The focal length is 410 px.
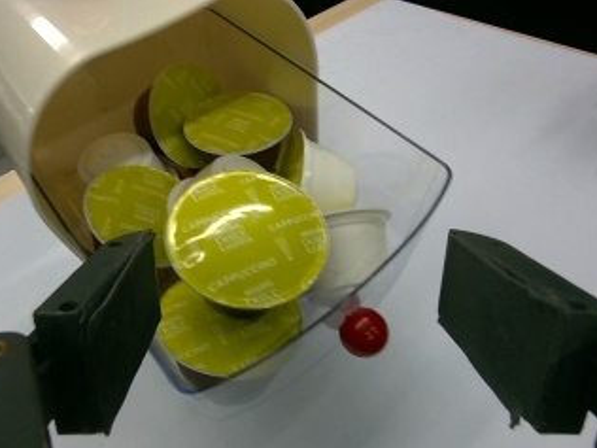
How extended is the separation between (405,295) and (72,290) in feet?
0.837

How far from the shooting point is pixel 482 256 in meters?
0.089

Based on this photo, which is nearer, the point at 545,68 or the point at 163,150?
the point at 163,150

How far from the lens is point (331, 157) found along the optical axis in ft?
0.599

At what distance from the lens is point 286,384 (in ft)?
0.846

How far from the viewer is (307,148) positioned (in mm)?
175

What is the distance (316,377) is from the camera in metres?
0.260

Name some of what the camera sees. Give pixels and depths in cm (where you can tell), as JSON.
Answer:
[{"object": "clear drawer", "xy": [393, 201]}, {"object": "capsules", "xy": [244, 241], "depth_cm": 12.6}]

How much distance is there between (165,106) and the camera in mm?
194

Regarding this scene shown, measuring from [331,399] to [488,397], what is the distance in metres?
0.090

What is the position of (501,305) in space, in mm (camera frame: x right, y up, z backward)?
(39, -16, -83)

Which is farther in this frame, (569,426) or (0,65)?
(0,65)

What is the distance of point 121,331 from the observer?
7.6 centimetres

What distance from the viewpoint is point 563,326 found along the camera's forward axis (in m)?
0.069

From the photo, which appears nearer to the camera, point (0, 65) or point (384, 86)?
point (0, 65)

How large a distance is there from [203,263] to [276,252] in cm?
2.4

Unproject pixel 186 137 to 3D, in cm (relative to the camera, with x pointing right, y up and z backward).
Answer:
(-5.7, 4.4, -20.3)

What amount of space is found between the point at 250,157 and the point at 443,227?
0.661 ft
